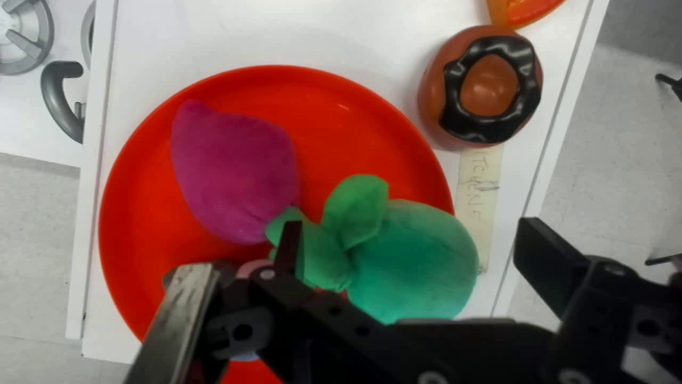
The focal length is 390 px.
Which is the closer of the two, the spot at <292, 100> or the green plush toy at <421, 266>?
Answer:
the green plush toy at <421, 266>
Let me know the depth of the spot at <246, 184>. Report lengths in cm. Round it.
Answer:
approximately 17 cm
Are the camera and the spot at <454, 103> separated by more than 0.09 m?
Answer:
yes
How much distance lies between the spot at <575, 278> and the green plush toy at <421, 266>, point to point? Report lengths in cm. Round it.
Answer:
approximately 6 cm
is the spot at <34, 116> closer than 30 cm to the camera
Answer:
no
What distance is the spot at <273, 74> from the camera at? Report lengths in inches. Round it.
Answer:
approximately 8 in
